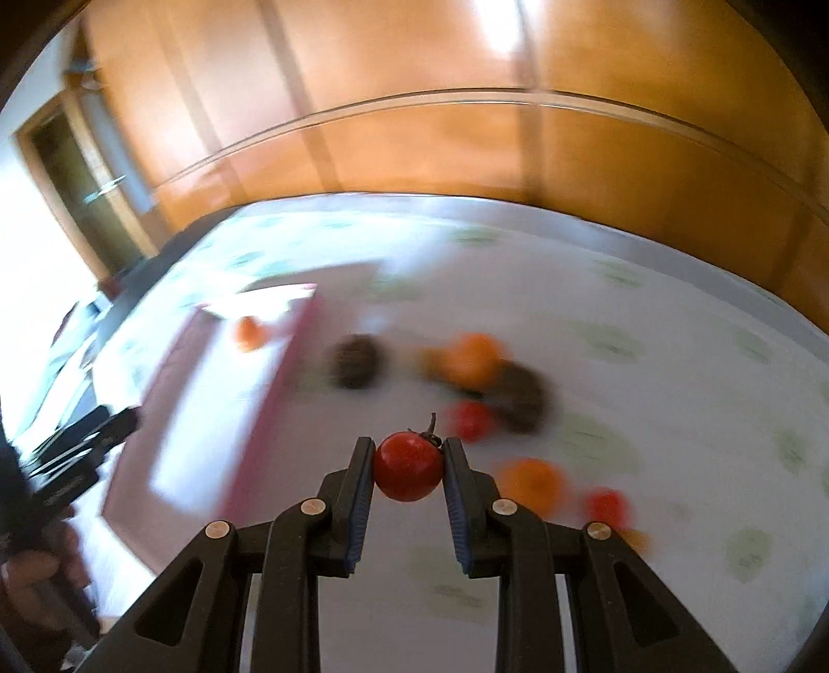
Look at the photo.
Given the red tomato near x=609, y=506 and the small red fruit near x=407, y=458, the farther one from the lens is the red tomato.
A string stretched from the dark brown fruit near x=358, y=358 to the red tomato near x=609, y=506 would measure 19.6 centimetres.
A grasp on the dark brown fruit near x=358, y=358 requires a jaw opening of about 3.8 centimetres.
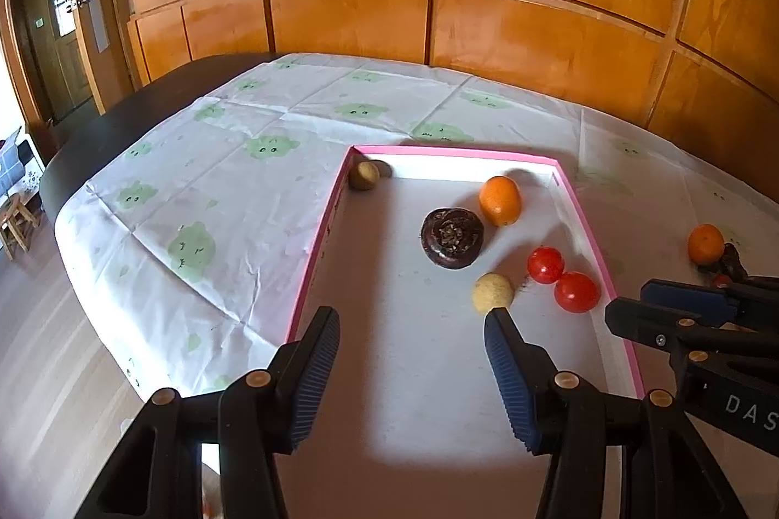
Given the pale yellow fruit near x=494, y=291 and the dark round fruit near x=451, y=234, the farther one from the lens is the dark round fruit.
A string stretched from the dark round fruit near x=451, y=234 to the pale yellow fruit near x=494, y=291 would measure 4.8 centimetres.
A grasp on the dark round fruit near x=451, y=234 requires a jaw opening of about 4.1 centimetres.
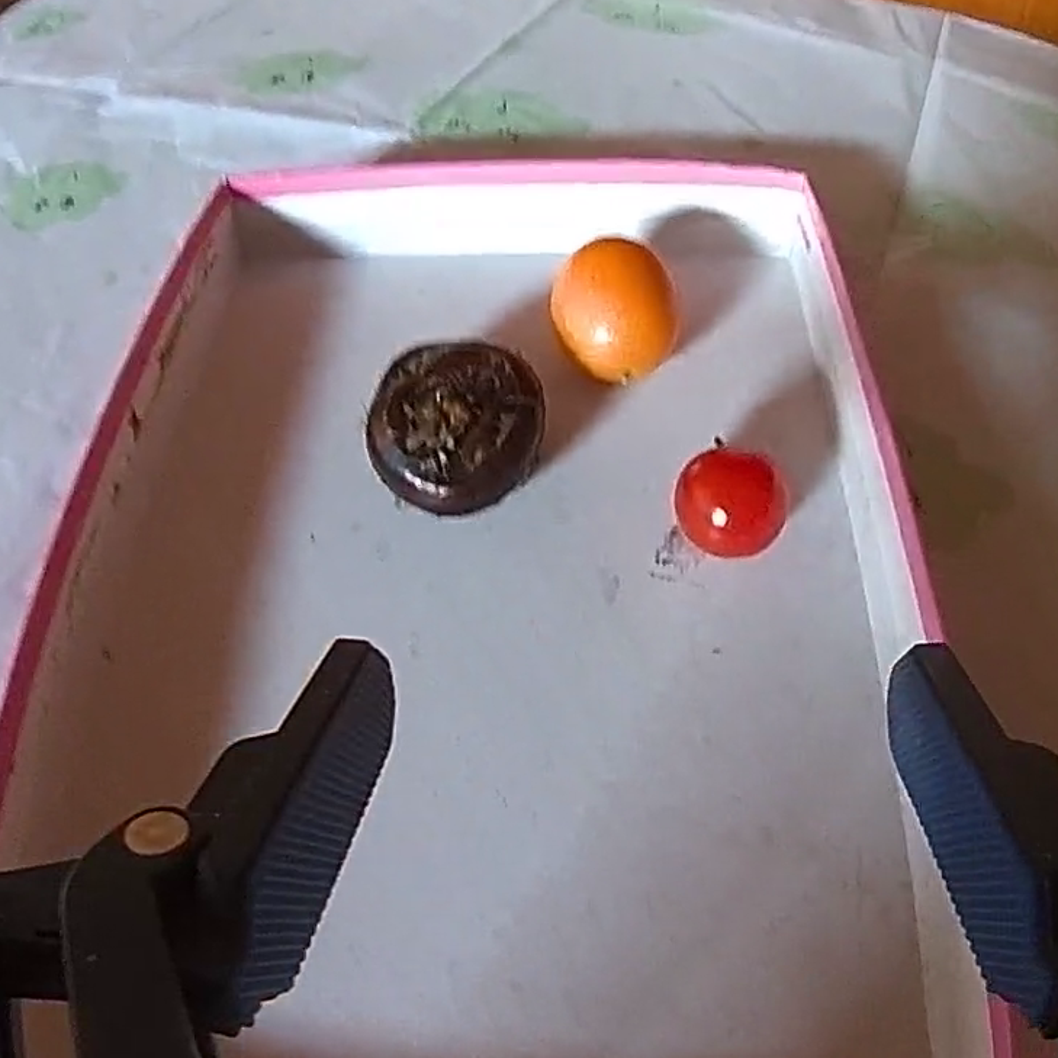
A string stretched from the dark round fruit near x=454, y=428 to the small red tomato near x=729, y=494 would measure 6.3 centimetres.
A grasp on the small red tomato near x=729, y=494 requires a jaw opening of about 2.5 centimetres.
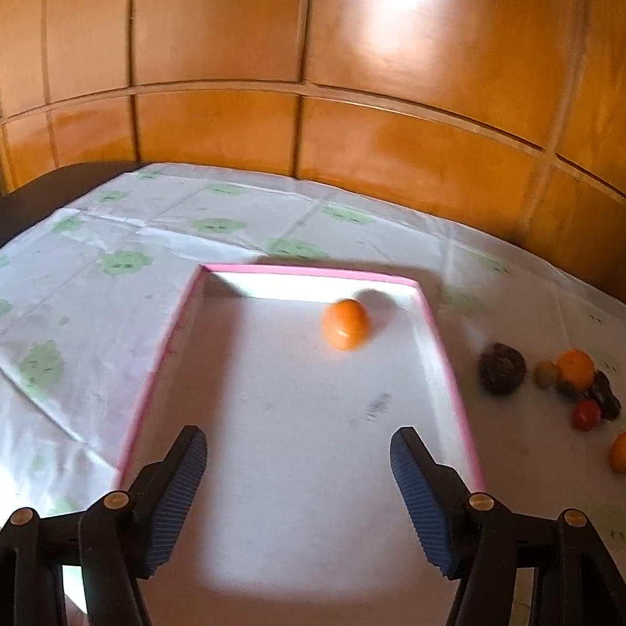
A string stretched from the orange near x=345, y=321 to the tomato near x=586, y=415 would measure 22.6 centimetres.
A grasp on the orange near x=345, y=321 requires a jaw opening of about 3.3 centimetres.
